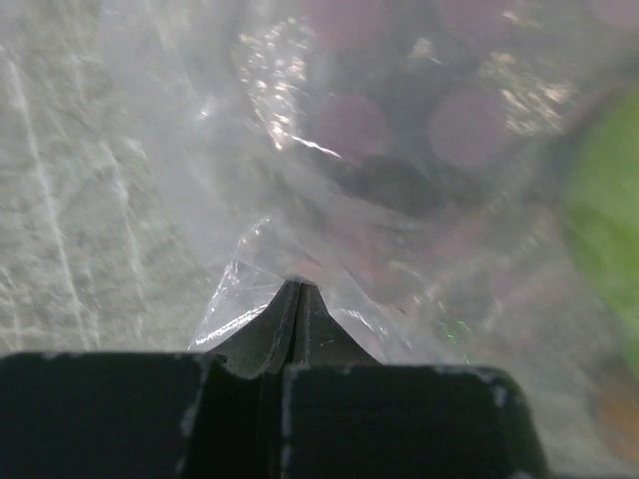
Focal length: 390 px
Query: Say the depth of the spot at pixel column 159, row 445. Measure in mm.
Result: 30 mm
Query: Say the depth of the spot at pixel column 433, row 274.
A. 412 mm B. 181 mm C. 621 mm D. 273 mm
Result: B.
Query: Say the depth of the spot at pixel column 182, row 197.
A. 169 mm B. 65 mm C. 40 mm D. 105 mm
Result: A.
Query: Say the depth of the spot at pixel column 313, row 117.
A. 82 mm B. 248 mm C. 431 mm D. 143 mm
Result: D.
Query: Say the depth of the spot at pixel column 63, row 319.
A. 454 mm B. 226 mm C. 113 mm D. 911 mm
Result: B.
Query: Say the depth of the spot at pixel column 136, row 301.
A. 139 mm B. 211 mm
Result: B.
